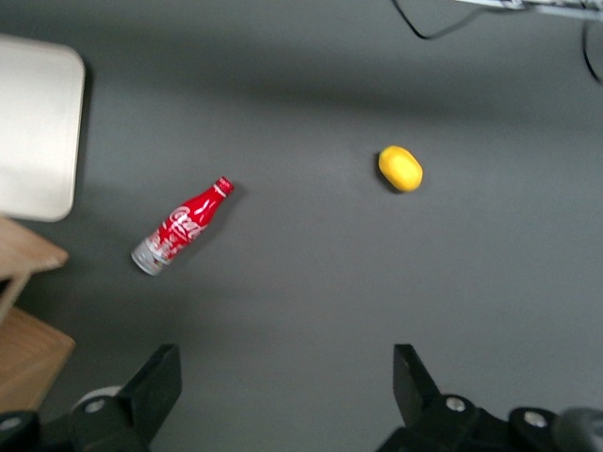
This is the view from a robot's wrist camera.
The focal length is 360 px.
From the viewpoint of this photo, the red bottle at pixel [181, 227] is 55.6cm away.
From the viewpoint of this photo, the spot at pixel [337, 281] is 63.5cm away.
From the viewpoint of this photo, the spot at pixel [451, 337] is 66.0cm away.
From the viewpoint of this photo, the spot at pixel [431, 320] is 65.4cm away.
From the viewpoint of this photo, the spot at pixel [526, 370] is 67.8cm away.
